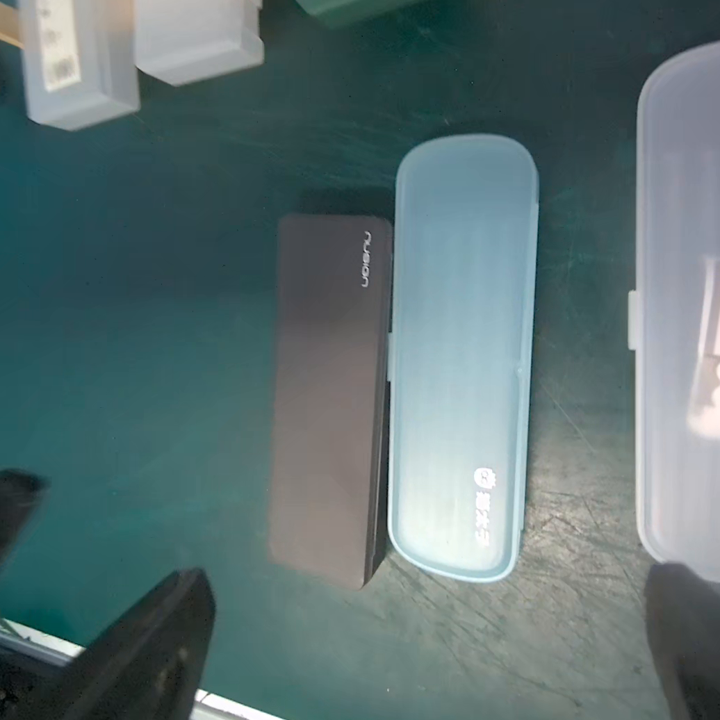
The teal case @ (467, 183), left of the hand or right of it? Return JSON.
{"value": "right"}

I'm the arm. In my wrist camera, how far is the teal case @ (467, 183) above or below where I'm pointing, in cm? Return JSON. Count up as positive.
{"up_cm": 4.8}

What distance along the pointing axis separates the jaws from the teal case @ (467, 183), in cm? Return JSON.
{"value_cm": 18.4}

